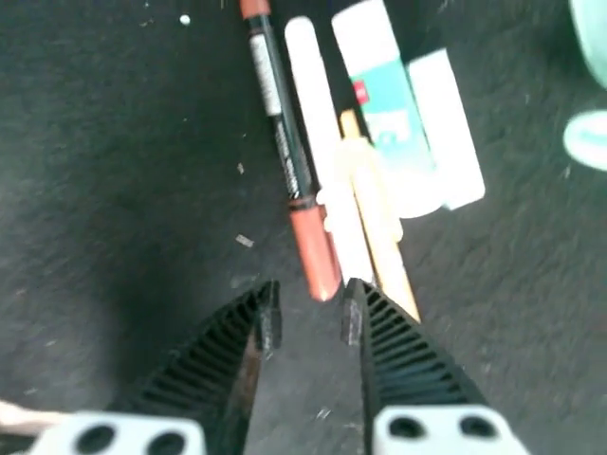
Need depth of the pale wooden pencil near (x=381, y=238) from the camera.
roughly 18.3 centimeters
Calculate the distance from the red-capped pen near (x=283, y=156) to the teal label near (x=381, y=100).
roughly 4.5 centimeters
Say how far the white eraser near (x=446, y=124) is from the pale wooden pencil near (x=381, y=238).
roughly 5.4 centimeters
